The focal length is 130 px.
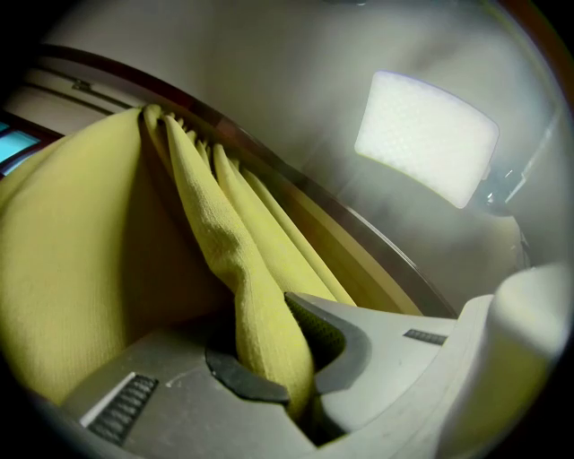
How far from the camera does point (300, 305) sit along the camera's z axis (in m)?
0.083

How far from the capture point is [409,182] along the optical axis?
0.336m

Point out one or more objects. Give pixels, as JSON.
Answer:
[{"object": "curtain rail", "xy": [295, 173]}, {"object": "ceiling light", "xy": [431, 134]}]

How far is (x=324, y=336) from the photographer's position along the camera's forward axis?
64 millimetres

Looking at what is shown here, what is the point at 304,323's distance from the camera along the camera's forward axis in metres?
0.078

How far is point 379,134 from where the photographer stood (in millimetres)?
317
